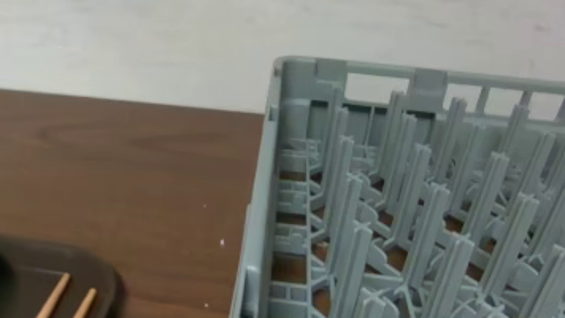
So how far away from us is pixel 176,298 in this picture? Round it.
About 33 cm
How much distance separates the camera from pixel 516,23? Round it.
About 57 cm
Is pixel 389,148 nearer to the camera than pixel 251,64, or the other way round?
Pixel 389,148
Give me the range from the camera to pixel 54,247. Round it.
About 36 cm
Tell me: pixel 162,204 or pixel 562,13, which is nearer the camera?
Pixel 162,204
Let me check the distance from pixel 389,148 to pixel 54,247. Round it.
About 31 cm
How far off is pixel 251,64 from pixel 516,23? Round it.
About 29 cm
